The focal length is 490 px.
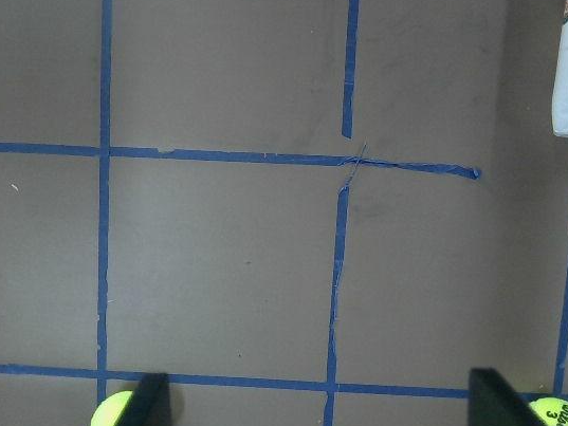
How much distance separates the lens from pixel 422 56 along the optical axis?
47.8cm

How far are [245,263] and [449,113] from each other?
25.3 centimetres

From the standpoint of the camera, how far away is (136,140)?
0.493 m

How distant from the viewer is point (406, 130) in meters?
0.488

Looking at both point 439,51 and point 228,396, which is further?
point 228,396

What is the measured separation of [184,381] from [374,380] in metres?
0.202

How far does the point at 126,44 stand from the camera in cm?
48.1

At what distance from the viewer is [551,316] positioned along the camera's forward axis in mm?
510

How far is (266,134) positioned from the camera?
490mm

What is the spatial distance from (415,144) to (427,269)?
128mm

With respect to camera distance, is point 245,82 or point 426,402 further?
point 426,402

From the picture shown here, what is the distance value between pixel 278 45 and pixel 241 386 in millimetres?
354

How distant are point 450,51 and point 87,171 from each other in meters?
0.381

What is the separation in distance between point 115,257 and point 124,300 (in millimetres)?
47

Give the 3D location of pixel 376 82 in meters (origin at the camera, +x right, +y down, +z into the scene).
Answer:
(0.090, -0.128, 0.482)

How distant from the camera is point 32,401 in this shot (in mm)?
533

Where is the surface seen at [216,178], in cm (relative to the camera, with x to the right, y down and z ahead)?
(-6.9, -3.5, 49.7)

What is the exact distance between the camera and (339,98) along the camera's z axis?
48.5 centimetres

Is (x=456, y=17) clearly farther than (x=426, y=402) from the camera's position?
No

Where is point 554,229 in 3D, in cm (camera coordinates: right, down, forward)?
(27.3, 1.7, 49.8)

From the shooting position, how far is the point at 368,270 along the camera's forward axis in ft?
1.662
